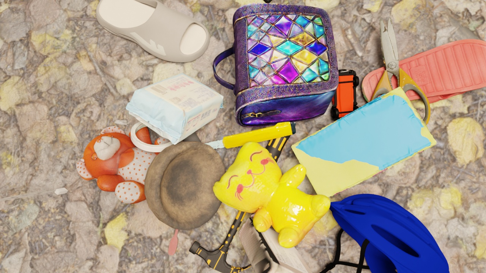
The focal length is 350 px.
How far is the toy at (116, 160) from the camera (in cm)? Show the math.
Edge pixels: (77, 162), (151, 162)
Actual size parallel to the image plane: about 14.8 cm
Size in the image = 151 - 77 = 74 px
Depth = focal length * actual size / size in the image = 350 * 14.8 / 74 = 70.0 cm
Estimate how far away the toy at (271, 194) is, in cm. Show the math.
Edge pixels: (238, 152), (321, 218)
Actual size parallel to the image plane: about 18.8 cm
Size in the image = sqrt((321 - 238)^2 + (218 - 152)^2) = 106 px
Depth = focal length * actual size / size in the image = 350 * 18.8 / 106 = 62.1 cm
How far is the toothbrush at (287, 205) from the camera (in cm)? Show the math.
Edge pixels: (255, 211), (321, 211)
Actual size parallel to the image plane: about 12.7 cm
Size in the image = 321 - 255 = 66 px
Depth = focal length * actual size / size in the image = 350 * 12.7 / 66 = 67.3 cm
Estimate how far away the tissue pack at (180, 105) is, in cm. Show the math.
Edge pixels: (137, 89), (200, 128)
Actual size parallel to the image plane: about 14.2 cm
Size in the image = sqrt((200 - 137)^2 + (128 - 89)^2) = 74 px
Depth = focal length * actual size / size in the image = 350 * 14.2 / 74 = 67.2 cm
